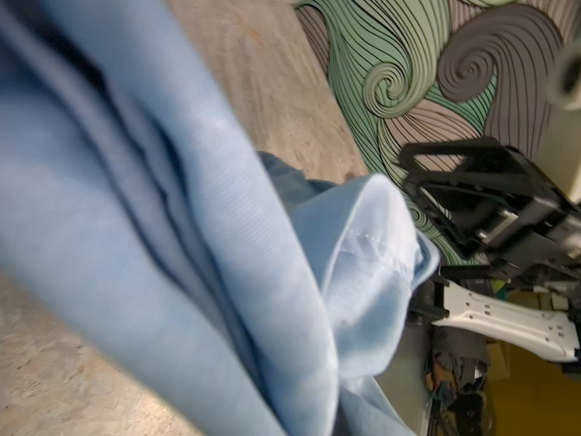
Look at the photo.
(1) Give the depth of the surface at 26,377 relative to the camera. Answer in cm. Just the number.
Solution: 19.0
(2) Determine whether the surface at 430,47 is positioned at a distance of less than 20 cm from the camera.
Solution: nope
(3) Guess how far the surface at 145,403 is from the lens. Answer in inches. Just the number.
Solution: 9.2
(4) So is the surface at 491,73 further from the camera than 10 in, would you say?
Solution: yep
